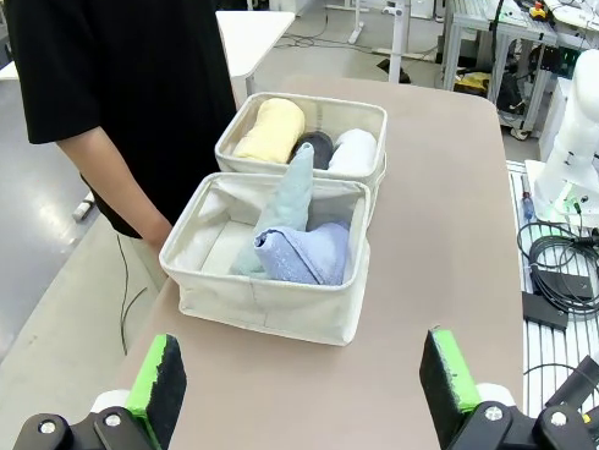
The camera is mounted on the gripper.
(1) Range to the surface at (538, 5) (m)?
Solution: 1.910
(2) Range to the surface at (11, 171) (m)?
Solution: 2.466
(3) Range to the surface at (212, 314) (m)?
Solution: 0.658
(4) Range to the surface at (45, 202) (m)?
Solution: 2.234
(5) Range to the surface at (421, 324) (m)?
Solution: 0.657
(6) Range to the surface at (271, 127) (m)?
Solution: 0.801
